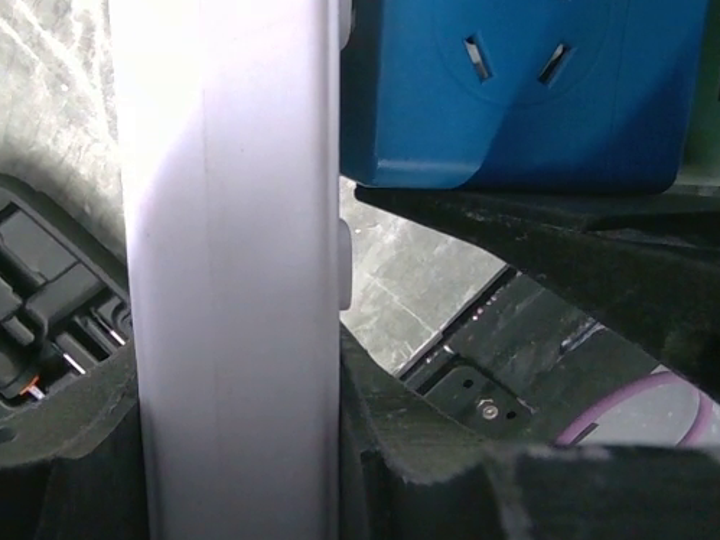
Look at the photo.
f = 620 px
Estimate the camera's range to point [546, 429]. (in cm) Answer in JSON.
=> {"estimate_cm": 42.1}
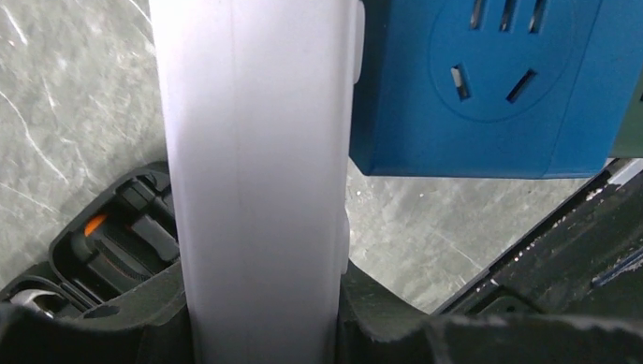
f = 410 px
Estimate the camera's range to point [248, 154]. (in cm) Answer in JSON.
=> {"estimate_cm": 6.6}
